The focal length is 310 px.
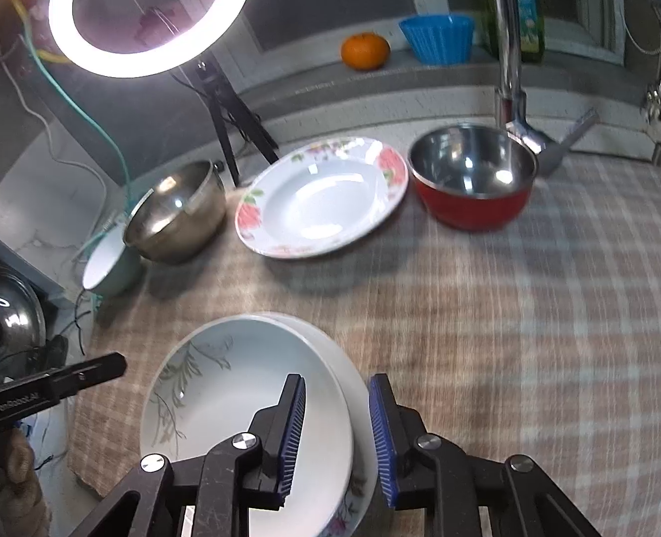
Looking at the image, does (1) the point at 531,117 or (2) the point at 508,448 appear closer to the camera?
(2) the point at 508,448

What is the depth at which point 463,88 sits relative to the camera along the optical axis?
1.234 ft

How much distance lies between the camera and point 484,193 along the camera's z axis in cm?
25.6

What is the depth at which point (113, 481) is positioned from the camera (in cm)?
22.2

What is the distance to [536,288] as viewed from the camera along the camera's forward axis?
0.20 meters

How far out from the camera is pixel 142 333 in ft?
1.06

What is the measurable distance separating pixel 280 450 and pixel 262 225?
26.4 centimetres

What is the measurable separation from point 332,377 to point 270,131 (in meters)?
0.45

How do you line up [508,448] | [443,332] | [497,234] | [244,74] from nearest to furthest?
[508,448]
[443,332]
[497,234]
[244,74]

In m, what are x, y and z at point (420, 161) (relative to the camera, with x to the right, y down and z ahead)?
(0.079, -0.097, 0.254)

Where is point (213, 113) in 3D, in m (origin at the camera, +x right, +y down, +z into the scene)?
(-0.168, -0.228, 0.381)

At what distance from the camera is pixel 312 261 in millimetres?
287

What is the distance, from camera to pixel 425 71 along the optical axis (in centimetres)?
37.3

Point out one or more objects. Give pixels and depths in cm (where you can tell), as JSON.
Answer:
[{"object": "floral-rimmed plate", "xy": [335, 351], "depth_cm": 19.8}, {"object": "ring light", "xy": [151, 13]}]

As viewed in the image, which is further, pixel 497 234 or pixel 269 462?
pixel 497 234

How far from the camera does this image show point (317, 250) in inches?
9.64

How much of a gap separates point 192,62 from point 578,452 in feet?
1.86

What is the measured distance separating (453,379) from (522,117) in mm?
279
